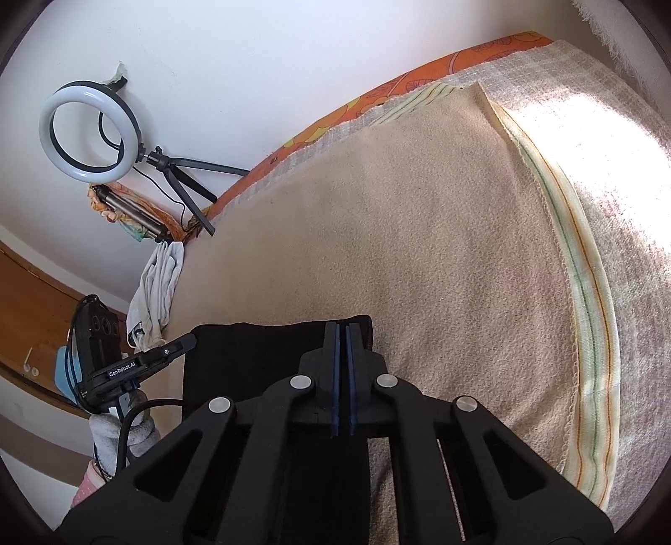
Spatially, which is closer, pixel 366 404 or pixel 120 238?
pixel 366 404

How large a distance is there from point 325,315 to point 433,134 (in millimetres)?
166

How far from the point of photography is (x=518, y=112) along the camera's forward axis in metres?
0.140

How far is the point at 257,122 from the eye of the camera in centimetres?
37.2

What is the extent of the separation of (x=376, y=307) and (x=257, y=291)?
0.461ft

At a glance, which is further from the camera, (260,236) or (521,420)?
(260,236)

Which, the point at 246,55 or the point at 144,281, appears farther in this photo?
the point at 144,281

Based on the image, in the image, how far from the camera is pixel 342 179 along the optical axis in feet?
0.742

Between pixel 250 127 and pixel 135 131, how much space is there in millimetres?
205

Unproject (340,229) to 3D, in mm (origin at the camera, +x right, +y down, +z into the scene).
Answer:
(3, -28, 201)

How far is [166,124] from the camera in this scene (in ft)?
1.142

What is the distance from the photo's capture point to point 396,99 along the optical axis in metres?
0.245

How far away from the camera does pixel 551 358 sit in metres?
0.080

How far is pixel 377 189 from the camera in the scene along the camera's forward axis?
193mm

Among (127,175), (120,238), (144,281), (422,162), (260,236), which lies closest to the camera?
(422,162)

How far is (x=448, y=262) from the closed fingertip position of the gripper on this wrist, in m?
0.072

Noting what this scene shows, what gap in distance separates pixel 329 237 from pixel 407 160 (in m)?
0.088

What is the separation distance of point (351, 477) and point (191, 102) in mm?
505

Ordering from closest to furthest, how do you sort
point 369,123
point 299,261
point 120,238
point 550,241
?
point 550,241, point 299,261, point 369,123, point 120,238

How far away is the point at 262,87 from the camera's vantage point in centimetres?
31.4

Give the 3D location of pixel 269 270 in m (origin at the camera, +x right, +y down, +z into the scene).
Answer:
(-0.066, 0.006, 0.248)

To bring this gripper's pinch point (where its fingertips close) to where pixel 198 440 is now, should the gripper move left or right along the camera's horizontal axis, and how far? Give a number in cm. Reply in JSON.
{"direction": "left", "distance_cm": 4.1}

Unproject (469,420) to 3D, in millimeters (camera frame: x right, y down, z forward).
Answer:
(38, 45, 57)

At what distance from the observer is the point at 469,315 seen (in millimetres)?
115

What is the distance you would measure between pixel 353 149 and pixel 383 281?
0.150m

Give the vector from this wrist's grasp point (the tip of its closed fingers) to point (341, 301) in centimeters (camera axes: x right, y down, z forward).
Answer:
(0.1, -1.2, 4.3)

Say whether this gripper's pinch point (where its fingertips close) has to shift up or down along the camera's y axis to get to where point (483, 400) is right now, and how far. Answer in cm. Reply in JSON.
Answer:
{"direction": "down", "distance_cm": 2.5}
